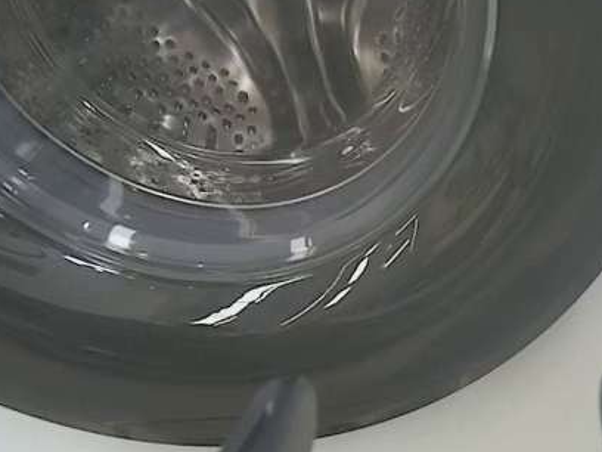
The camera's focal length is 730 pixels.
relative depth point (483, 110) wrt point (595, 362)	-4 inches.
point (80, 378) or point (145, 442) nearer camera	Point (80, 378).
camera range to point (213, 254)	18 inches.
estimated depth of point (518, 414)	19 inches.
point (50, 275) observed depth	17 inches.
